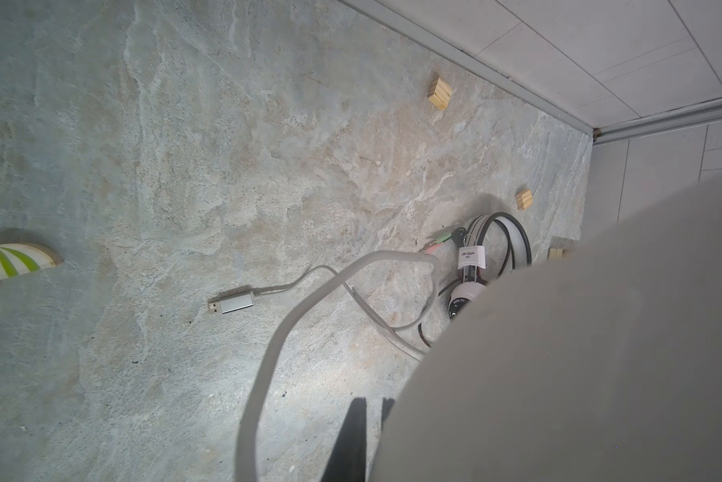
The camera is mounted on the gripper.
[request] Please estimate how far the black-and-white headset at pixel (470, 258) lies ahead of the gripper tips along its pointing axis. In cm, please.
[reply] 32.5 cm
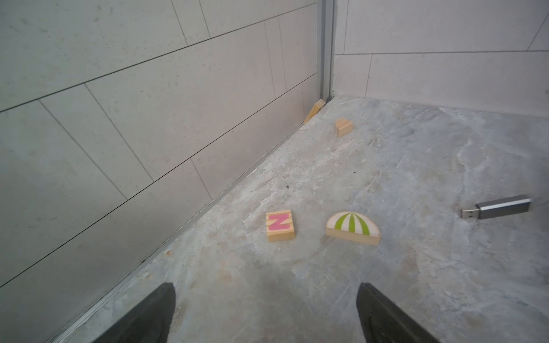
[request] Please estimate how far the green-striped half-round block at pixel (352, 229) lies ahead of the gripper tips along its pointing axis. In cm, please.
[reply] 9.1 cm
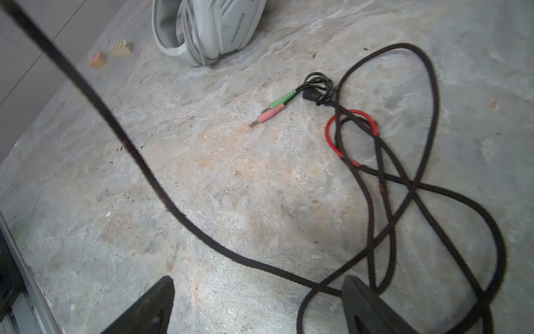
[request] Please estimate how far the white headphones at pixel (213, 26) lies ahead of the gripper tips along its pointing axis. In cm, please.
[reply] 23.3 cm
